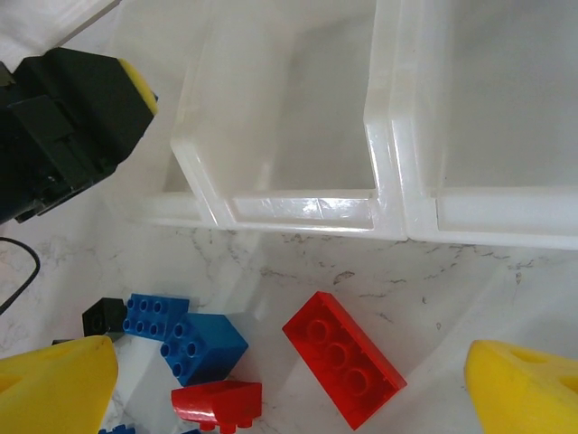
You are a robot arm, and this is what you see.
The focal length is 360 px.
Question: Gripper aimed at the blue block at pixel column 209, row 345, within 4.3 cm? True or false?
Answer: False.

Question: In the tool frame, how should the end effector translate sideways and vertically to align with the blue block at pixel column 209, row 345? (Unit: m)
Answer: Go 0.049 m left and 0.085 m down.

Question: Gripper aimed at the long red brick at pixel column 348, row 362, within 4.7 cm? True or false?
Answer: False.

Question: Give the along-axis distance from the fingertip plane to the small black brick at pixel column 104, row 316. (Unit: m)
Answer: Roughly 0.161 m ahead of the tips.

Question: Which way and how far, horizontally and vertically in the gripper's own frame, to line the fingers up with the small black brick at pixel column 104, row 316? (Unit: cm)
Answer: Move 15.5 cm left and 12.3 cm down.

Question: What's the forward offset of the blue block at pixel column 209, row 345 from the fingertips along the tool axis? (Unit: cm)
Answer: Around 9.1 cm to go.

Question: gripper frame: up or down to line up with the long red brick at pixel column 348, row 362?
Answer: Shift down.

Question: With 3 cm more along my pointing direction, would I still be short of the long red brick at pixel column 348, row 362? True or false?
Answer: True.

